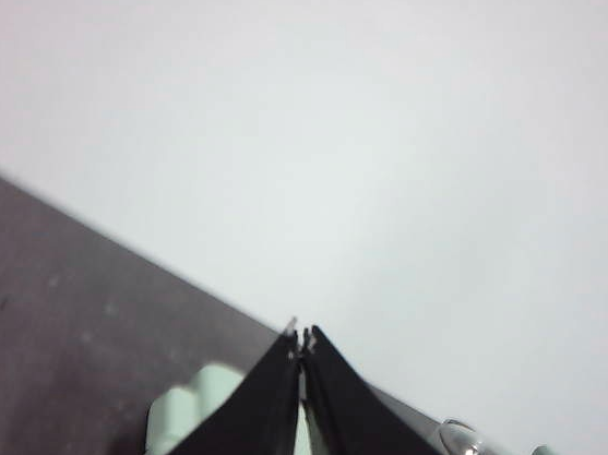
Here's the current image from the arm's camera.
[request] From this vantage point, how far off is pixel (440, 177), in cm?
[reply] 82.5
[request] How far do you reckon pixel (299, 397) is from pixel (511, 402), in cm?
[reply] 106.5
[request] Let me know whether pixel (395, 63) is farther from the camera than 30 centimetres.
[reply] yes
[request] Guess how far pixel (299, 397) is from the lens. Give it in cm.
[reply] 11.2
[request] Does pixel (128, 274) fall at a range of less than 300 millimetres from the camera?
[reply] no
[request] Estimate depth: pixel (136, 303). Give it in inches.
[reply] 23.3
